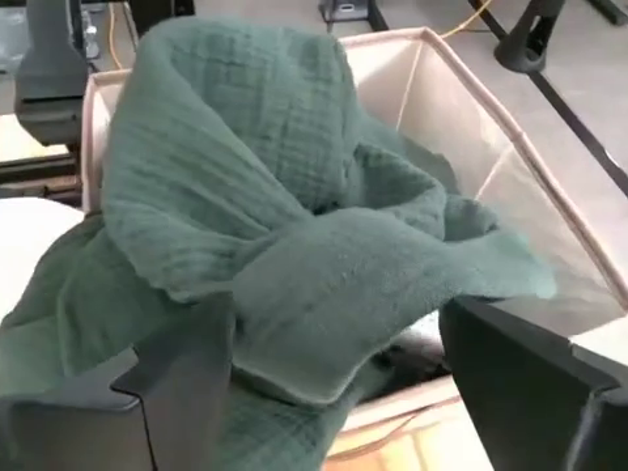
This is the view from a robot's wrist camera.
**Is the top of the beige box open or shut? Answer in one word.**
Open

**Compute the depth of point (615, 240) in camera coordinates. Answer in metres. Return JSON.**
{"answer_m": 1.56}

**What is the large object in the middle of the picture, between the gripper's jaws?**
It is a green cloth, possibly a towel or blanket.

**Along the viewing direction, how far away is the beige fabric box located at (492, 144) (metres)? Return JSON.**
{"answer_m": 0.32}

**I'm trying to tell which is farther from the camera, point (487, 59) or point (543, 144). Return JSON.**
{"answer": "point (487, 59)"}

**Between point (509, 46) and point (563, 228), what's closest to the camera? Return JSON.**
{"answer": "point (563, 228)"}

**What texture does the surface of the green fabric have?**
Soft, crinkled and wrinkled

